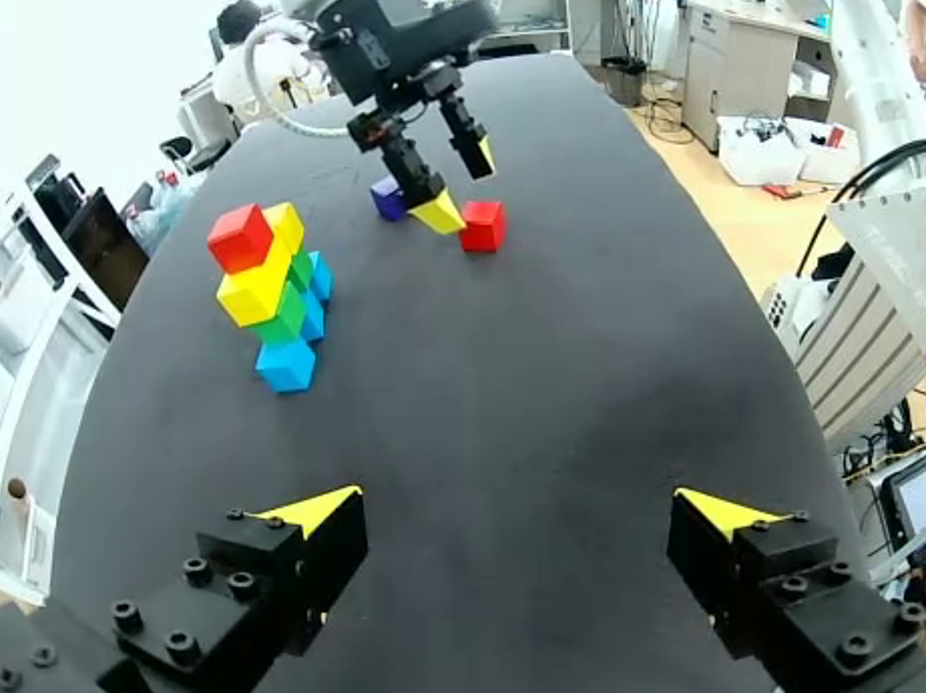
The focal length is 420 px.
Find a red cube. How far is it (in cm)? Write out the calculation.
Pixel: (485, 215)
Edge pixels: (483, 201), (483, 252)
Span in the image = 252 - 201 = 51 px
Real span ≈ 4.2 cm
Depth = focal length × real span / span in the image = 420 × 4.2 / 51 = 34.6 cm
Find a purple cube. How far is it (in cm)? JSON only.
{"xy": [386, 195], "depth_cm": 36.4}
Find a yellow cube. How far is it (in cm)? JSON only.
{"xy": [284, 219], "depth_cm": 26.1}
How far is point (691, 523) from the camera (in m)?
0.093
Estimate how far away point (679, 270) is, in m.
0.311
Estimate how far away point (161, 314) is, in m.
0.359
